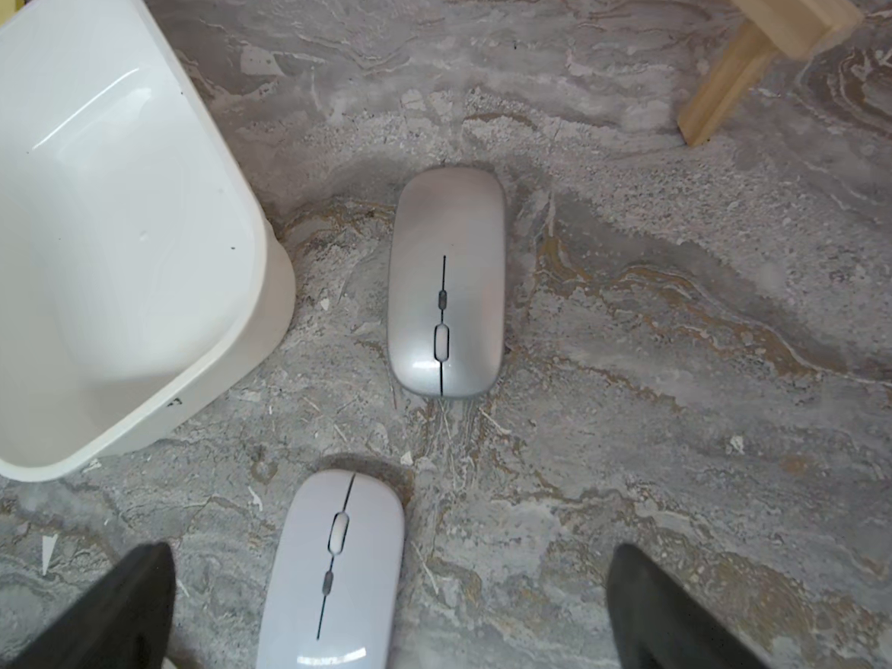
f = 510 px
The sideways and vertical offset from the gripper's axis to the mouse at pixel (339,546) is 0.9 in to the left and 4.5 in down.
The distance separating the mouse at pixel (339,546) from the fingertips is 5.9 in.
